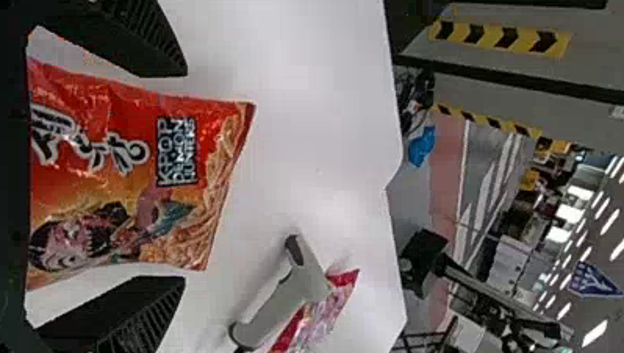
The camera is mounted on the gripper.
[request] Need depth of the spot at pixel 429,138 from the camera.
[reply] Roughly 274.9cm from the viewpoint.
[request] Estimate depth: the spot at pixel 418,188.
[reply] Estimated at 320.9cm.
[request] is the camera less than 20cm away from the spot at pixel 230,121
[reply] No
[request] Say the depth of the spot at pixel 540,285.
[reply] Its depth is about 852.8cm.
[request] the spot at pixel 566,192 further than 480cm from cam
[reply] Yes
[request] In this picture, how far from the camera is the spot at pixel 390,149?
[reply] The camera is 65.7cm from the spot at pixel 390,149.
